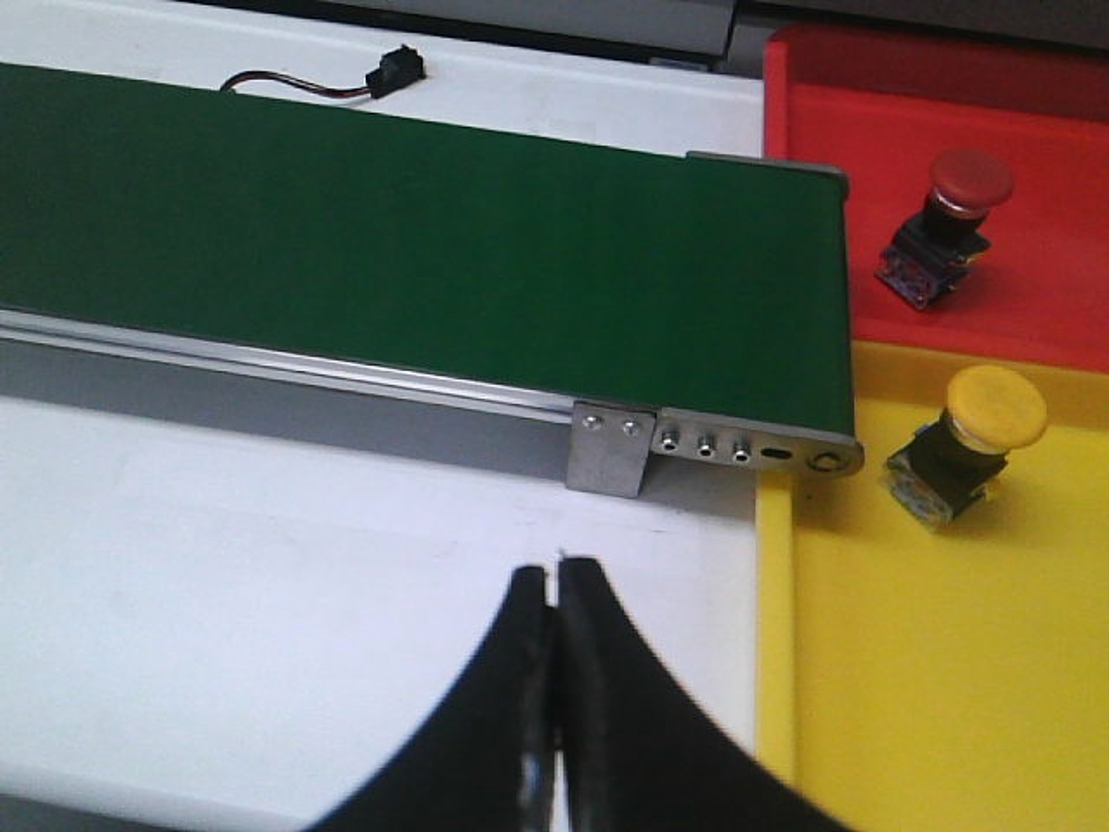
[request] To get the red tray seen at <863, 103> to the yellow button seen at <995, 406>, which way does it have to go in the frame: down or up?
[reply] Down
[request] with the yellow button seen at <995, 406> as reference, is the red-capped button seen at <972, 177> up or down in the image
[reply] Up
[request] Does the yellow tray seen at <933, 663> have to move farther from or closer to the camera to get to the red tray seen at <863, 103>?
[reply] Farther
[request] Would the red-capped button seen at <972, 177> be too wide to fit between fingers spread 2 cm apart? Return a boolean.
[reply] True
